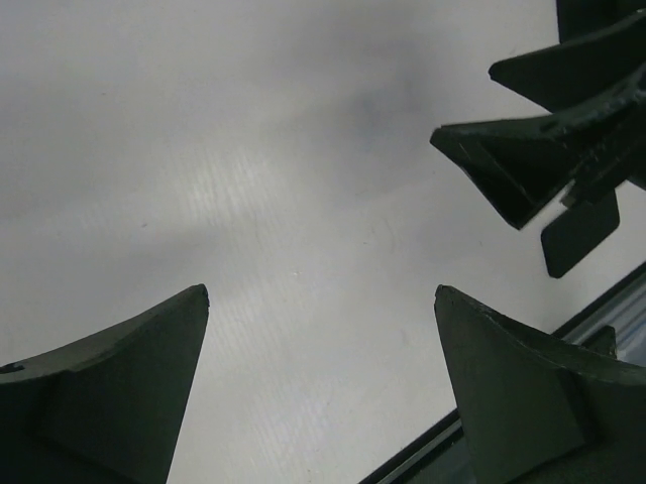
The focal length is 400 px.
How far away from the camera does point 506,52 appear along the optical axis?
0.40 meters

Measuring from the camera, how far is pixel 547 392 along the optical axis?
74mm

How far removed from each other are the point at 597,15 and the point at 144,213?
50.5cm

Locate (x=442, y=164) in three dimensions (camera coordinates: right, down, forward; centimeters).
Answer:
(11.1, -7.9, 37.5)

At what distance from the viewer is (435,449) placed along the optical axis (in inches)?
17.08

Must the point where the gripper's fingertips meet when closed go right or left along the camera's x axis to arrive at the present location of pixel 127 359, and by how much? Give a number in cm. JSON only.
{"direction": "left", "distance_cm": 4.3}

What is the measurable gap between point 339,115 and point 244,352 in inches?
7.91

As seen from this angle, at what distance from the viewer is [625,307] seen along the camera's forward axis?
586mm

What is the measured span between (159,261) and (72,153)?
0.08 m

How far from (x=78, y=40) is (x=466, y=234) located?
1.164 ft

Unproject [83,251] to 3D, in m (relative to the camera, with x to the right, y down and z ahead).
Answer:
(-0.151, 0.002, 0.245)

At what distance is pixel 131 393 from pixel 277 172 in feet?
0.74

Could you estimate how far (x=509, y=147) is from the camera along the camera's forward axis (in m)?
0.21

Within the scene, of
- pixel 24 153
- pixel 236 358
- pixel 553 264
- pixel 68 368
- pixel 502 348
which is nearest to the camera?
pixel 68 368

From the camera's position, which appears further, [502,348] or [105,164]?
[105,164]

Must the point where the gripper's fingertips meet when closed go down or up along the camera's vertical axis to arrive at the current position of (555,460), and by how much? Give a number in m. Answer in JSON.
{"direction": "down", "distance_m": 0.022}

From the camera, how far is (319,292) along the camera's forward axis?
0.33 m

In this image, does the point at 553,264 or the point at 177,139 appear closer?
the point at 177,139

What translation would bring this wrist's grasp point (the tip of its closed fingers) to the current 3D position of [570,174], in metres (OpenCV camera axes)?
(0.125, -0.054, 0.048)

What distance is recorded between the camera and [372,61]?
323 millimetres

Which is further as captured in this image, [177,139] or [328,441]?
[328,441]

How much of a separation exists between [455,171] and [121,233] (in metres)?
0.30

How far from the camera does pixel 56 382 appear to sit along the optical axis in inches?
2.58

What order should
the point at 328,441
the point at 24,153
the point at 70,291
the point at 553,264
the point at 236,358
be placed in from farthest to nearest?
the point at 553,264 → the point at 328,441 → the point at 236,358 → the point at 70,291 → the point at 24,153

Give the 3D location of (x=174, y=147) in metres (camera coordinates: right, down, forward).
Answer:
(-0.100, -0.067, 0.261)

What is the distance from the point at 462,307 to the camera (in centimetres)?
12.0

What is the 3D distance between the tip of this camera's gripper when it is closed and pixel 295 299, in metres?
0.17
